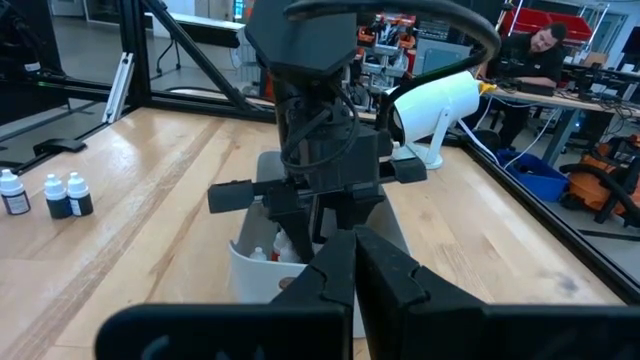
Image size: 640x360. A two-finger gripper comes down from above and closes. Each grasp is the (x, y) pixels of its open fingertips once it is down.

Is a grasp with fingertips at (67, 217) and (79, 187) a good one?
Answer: Yes

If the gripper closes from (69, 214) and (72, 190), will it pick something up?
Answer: Yes

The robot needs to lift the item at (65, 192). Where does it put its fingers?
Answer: [[29, 208], [105, 196]]

